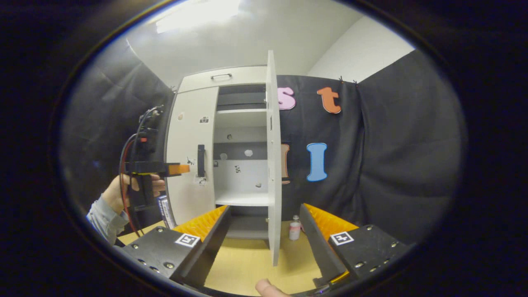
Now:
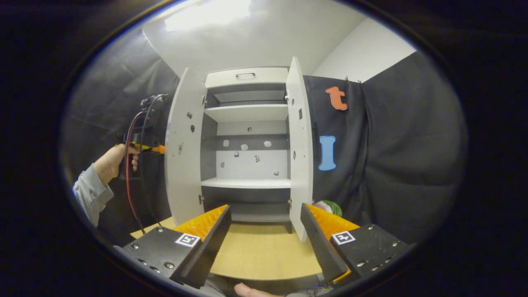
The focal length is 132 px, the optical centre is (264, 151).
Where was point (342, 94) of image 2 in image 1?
[335, 95]
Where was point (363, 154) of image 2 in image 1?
[357, 162]
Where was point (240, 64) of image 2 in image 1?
[229, 65]
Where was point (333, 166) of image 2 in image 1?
[324, 175]
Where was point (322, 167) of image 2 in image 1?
[311, 177]
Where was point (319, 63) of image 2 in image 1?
[312, 64]
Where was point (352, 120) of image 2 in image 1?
[347, 125]
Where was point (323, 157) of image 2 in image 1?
[312, 166]
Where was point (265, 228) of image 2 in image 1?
[244, 245]
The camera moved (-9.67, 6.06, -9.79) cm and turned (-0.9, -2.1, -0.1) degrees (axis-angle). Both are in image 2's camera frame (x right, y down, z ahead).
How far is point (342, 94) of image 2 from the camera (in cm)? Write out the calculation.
In image 1: (335, 95)
Lens distortion: too large to triangulate
Depth by eye ≈ 100.4 cm
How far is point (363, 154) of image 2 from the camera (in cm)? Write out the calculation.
In image 1: (357, 162)
Lens distortion: too large to triangulate
Depth by eye ≈ 97.2 cm
